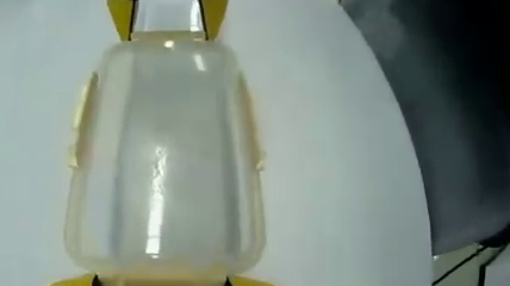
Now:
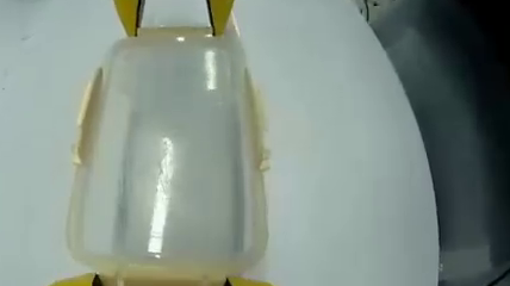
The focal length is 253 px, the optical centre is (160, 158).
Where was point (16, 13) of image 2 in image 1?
[18, 2]
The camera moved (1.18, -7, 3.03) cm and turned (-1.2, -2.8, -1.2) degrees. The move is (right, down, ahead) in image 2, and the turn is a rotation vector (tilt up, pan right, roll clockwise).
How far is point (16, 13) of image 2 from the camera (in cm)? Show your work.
In image 1: (18, 2)
Lens distortion: too large to triangulate
Depth ≈ 44.3 cm
